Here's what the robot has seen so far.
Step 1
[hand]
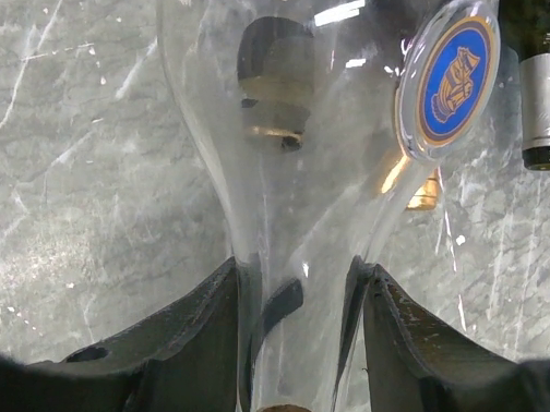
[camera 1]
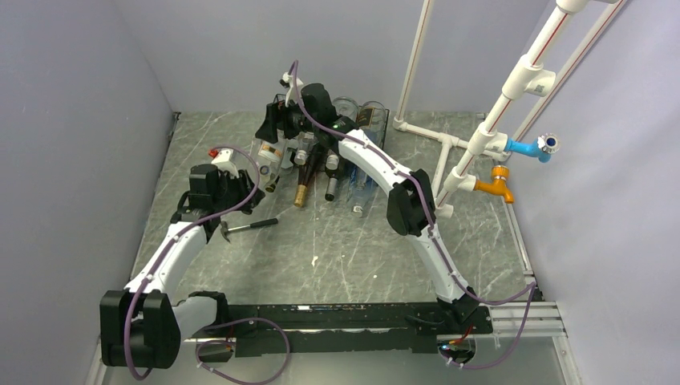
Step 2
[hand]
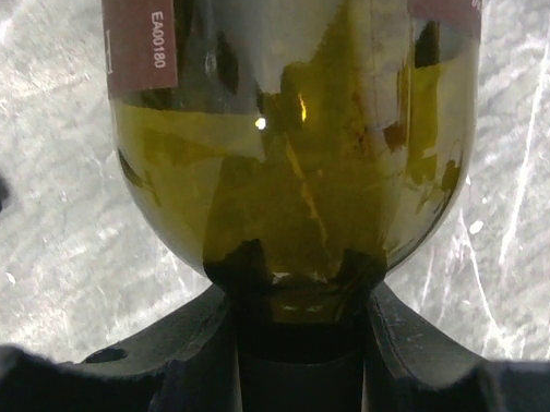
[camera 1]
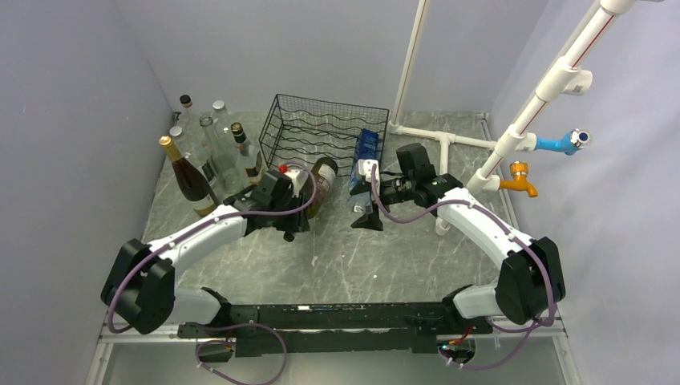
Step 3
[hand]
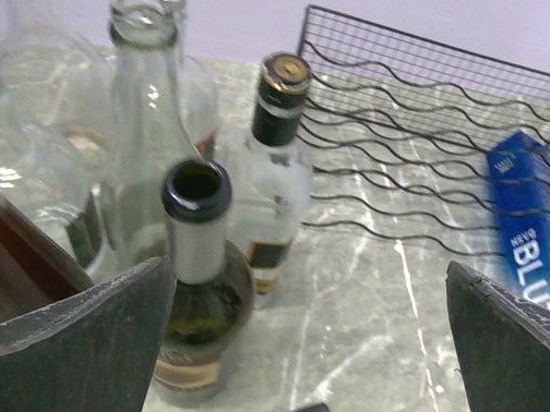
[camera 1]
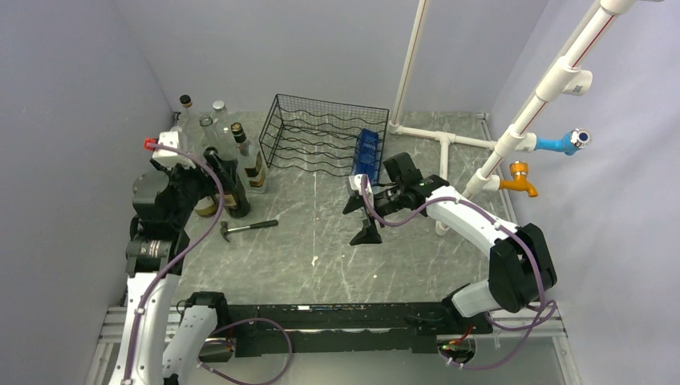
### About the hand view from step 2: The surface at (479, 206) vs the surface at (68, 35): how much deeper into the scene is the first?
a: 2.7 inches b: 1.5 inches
a

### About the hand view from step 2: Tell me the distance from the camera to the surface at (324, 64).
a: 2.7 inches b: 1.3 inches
a

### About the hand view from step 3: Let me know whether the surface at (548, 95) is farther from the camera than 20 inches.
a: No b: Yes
b

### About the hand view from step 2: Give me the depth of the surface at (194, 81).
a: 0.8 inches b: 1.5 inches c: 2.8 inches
c

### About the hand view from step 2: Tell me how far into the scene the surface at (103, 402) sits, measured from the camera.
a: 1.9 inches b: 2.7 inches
a

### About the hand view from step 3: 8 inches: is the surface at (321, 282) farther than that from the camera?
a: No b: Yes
b

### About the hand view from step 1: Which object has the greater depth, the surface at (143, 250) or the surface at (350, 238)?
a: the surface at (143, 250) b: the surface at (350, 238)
a

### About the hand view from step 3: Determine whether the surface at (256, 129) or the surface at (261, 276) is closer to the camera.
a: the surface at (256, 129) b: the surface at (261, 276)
a

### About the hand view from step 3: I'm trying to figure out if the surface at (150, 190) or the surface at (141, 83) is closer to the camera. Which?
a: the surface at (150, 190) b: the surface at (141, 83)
b

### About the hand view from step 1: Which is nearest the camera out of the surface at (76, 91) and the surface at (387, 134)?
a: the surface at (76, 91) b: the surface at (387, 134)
b

